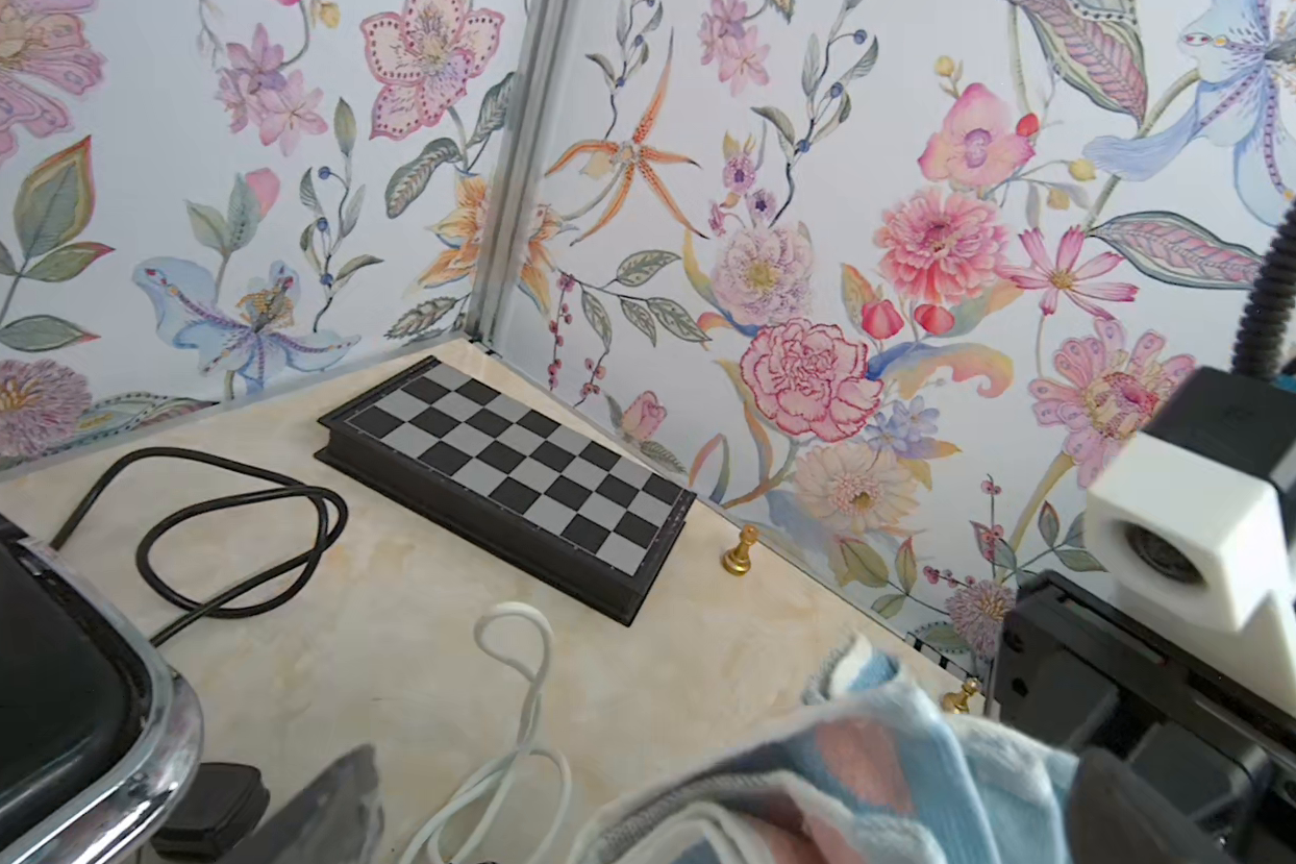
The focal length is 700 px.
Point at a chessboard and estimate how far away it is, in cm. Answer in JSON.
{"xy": [434, 437], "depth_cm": 64.5}
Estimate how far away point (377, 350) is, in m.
0.807
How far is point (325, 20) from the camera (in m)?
0.579
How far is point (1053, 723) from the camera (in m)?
0.186
